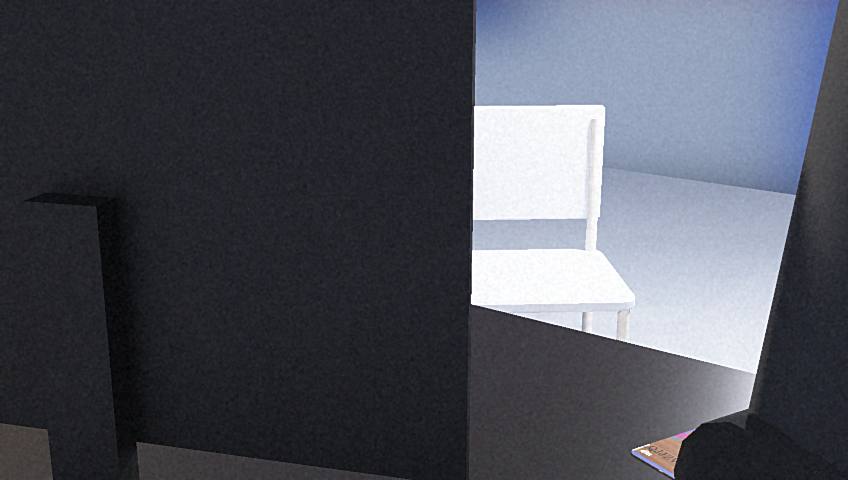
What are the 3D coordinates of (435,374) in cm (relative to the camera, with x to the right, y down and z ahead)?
(0.7, 8.8, 68.8)

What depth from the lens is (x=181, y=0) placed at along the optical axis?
0.664 m

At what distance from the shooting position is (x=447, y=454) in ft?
2.303

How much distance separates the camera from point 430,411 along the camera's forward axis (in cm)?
69.6

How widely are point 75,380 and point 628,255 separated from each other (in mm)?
3792

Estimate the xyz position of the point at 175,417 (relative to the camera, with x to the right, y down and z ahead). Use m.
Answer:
(-0.177, 0.126, 0.751)

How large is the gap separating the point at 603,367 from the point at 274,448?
0.505 metres

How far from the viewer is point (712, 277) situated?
161.03 inches

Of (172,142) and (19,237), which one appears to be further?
(19,237)

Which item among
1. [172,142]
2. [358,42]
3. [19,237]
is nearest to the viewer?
[358,42]

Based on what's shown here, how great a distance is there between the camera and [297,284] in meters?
0.697

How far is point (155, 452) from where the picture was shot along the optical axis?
0.955 meters

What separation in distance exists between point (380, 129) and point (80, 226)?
21.4 cm

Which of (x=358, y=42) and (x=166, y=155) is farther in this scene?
(x=166, y=155)

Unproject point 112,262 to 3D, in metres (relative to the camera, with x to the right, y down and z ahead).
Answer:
(-0.211, 0.015, 0.715)

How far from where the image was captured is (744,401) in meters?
1.062

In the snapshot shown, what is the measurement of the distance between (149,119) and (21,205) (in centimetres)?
12.3

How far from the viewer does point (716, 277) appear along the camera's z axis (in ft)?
13.419

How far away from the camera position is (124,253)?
725 mm

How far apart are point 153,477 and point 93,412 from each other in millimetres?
195

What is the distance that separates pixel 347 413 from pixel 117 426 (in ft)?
0.540

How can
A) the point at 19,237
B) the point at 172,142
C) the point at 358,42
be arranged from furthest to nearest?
the point at 19,237, the point at 172,142, the point at 358,42
